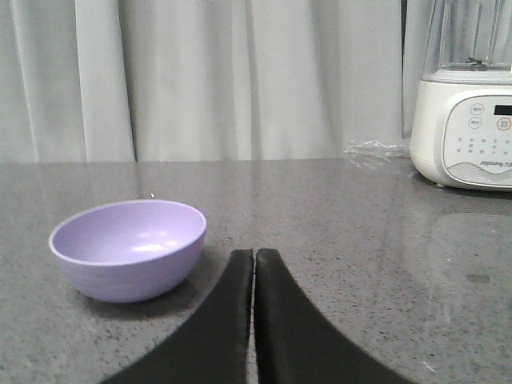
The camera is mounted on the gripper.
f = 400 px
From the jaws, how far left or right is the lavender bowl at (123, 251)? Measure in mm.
130 millimetres to the left

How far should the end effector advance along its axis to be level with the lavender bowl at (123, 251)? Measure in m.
roughly 0.246 metres

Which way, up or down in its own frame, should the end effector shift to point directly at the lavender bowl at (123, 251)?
down

